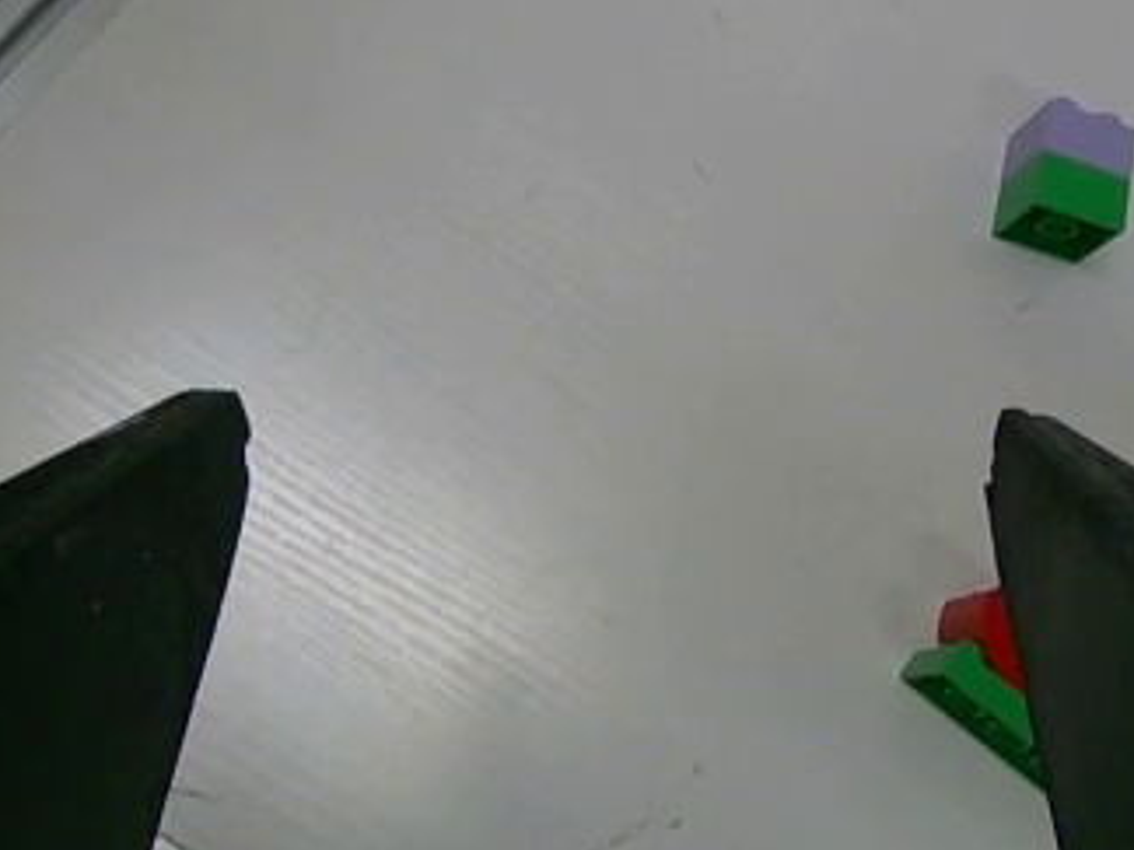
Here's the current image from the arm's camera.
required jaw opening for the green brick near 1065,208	4.1 centimetres.
